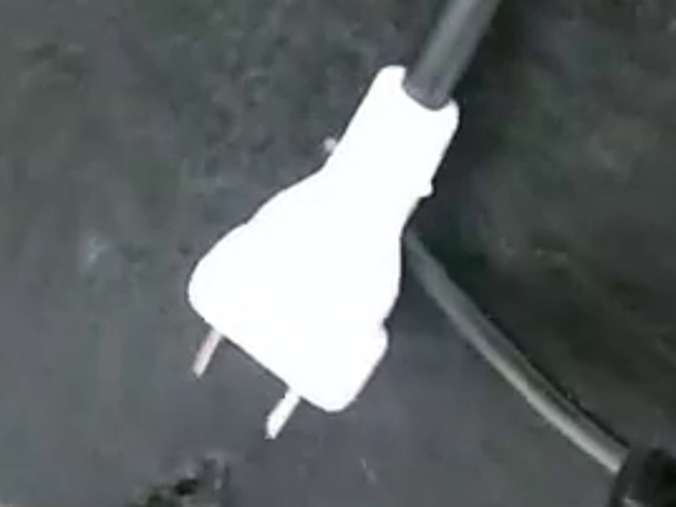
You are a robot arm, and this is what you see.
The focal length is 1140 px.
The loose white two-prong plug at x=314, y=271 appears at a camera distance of 0.13 m.
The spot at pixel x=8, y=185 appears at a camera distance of 0.15 m.
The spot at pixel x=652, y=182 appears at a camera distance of 0.13 m.
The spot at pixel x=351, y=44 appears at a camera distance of 0.12 m.
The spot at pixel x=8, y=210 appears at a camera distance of 0.15 m.
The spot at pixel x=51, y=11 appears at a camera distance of 0.13 m.
